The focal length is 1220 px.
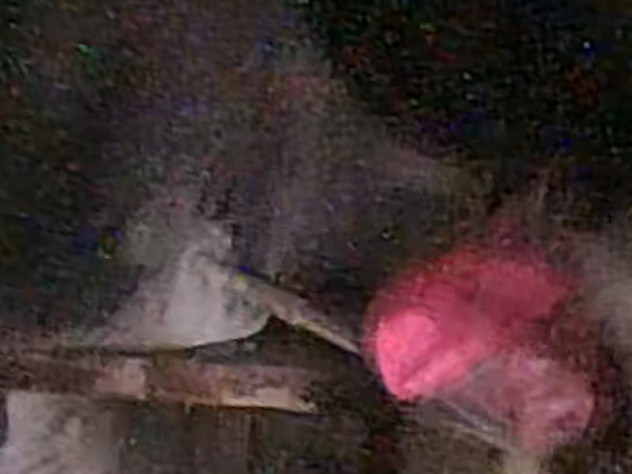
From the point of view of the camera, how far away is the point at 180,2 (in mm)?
1358

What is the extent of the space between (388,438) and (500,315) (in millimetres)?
288

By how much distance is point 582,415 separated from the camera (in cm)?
126.0

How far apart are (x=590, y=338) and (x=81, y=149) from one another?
581mm

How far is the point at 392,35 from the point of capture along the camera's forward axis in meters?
1.266

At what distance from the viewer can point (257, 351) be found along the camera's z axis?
150.2 cm

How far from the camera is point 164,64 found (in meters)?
1.407

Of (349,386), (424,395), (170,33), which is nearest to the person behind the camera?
(424,395)

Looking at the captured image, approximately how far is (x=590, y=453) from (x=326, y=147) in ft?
1.484

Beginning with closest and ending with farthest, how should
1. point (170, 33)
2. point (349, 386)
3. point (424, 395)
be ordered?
point (424, 395) → point (170, 33) → point (349, 386)

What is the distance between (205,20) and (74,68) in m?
0.155

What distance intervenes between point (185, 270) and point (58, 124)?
227 mm

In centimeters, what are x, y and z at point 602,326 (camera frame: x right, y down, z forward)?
(29.6, 9.3, 125.8)

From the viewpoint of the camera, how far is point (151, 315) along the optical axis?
138.1 cm

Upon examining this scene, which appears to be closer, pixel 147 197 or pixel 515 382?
pixel 515 382

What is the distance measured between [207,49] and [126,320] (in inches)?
12.46

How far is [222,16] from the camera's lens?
136.3 cm

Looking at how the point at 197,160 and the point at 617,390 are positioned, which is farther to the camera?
the point at 197,160

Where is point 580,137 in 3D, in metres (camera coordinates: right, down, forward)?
(0.271, -0.101, 1.255)

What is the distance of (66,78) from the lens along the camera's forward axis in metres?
1.315

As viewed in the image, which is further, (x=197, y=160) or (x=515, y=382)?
(x=197, y=160)

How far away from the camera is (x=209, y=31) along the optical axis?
4.511ft

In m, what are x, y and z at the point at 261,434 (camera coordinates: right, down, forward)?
(-0.066, 0.236, 1.446)
